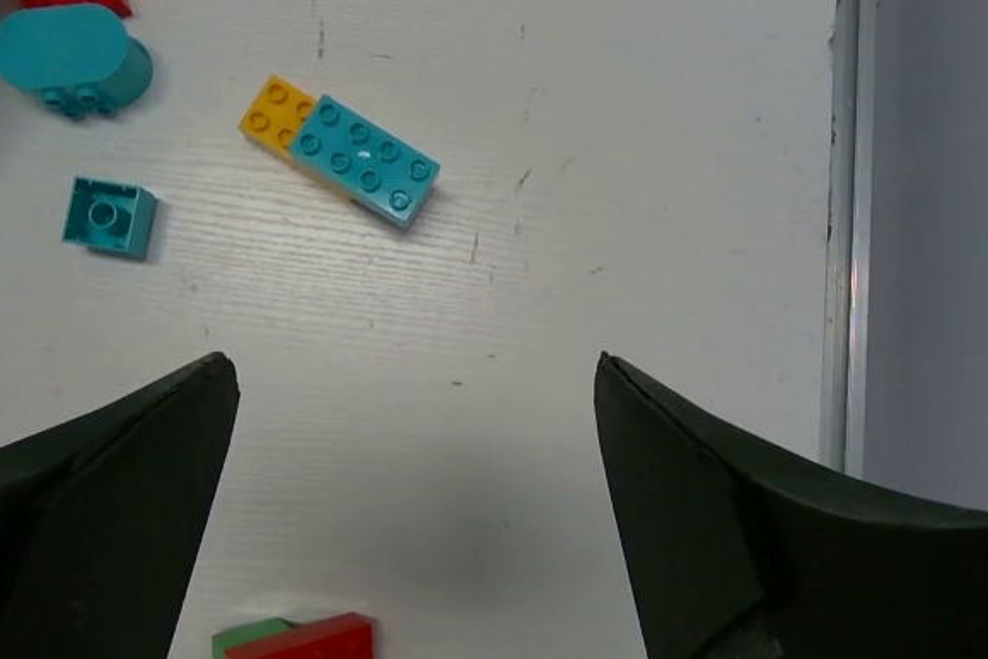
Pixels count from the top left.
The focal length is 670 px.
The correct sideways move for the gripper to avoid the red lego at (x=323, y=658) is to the right.
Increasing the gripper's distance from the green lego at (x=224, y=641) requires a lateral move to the right.
